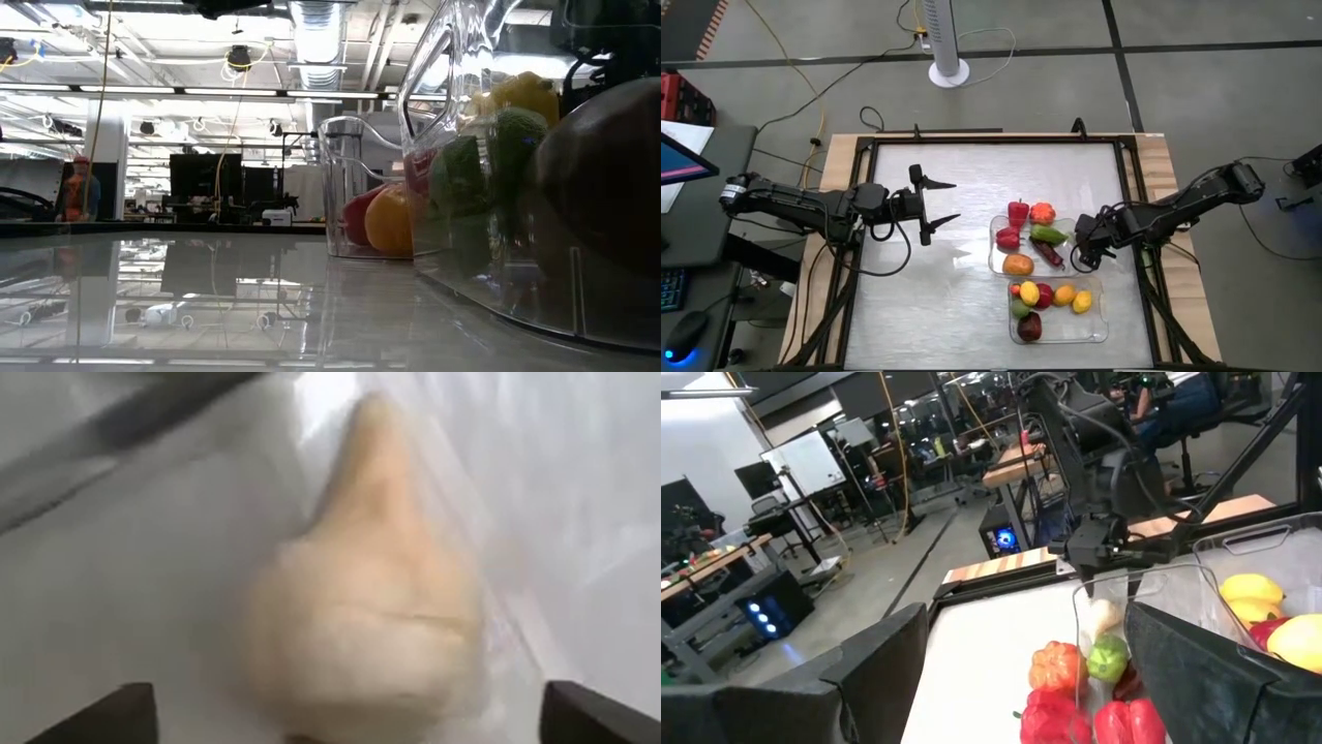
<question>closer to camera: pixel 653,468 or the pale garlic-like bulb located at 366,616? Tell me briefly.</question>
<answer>The pale garlic-like bulb located at 366,616, it seems.</answer>
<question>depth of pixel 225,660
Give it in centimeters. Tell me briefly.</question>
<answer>Roughly 15.2 cm from the viewpoint.</answer>
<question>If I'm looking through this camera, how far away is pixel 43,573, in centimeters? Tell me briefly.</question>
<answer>Looks like 14.7 cm.</answer>
